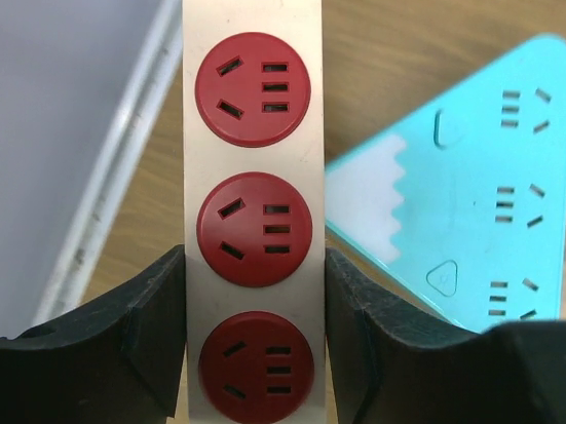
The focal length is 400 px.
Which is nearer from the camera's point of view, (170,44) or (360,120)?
(360,120)

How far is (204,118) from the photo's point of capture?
0.410 feet

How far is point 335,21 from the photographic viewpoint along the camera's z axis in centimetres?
22.1

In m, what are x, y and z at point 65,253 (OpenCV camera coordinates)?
(-0.142, 0.027, 0.258)

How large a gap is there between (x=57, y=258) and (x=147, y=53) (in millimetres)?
144

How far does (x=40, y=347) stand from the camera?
0.06m

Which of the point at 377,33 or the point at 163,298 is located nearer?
the point at 163,298

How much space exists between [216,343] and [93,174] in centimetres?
17.5

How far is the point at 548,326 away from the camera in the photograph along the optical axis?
3.5cm

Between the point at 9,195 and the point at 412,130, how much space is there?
0.23 metres

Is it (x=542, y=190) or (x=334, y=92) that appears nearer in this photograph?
(x=542, y=190)

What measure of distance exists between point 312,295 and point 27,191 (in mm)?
202

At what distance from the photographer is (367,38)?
218 mm

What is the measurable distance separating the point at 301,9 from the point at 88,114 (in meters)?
0.18

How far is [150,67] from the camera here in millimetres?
244

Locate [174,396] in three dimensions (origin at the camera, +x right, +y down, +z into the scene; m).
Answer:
(-0.033, 0.055, 0.119)

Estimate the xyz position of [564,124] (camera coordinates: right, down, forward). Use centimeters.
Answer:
(11.9, -3.7, 17.1)

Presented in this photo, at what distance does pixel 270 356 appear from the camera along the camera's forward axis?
126mm

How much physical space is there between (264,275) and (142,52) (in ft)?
0.62

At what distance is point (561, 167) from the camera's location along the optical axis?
0.564 ft

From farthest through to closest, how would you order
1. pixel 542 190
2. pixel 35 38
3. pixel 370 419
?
pixel 35 38 → pixel 542 190 → pixel 370 419

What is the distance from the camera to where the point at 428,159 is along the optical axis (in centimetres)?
17.9

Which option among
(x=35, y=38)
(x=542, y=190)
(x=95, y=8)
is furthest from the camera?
(x=95, y=8)
